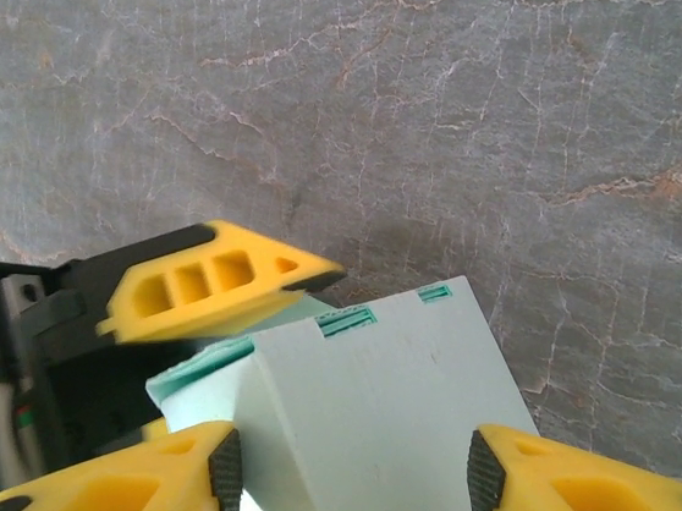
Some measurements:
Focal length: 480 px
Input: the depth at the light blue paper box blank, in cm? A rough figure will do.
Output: 10 centimetres
